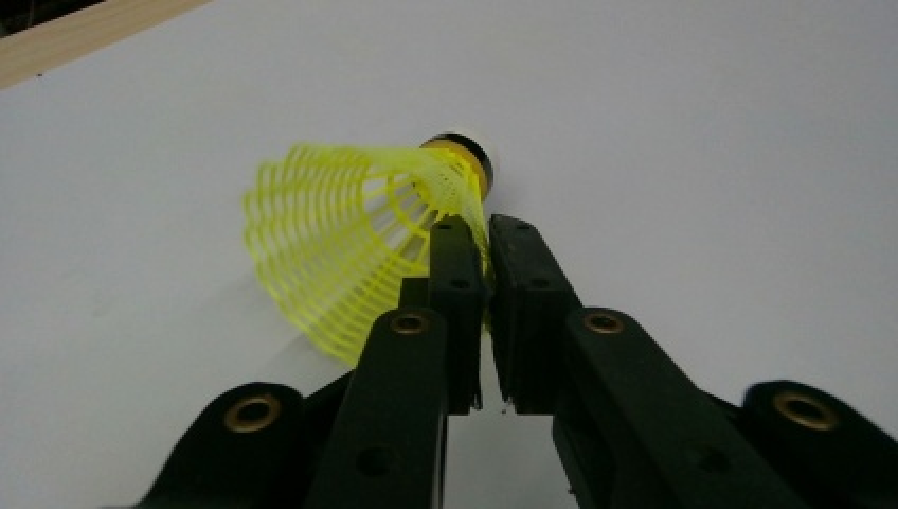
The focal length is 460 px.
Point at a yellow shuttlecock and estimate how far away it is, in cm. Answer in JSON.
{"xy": [344, 204], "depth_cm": 13.9}
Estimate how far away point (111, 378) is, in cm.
12.5
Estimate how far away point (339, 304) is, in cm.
12.7
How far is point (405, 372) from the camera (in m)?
0.06
